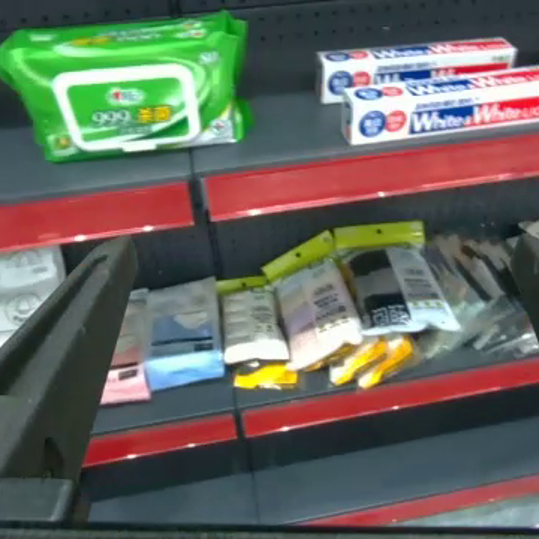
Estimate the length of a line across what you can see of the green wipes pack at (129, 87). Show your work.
True size ~ 18.1 cm
Edges: (21, 97), (236, 78)
Apparent size = sqrt((236 - 21)**2 + (97 - 78)**2) = 216 px
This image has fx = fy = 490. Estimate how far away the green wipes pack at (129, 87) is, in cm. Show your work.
Depth = focal length * true size / apparent size = 490 * 18.1 / 216 = 41.1 cm
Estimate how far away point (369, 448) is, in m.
1.040
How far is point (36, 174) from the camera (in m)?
0.451
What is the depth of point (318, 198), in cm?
45.2
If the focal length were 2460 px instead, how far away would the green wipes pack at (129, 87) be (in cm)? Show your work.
Depth = focal length * true size / apparent size = 2460 * 18.1 / 216 = 206.1 cm
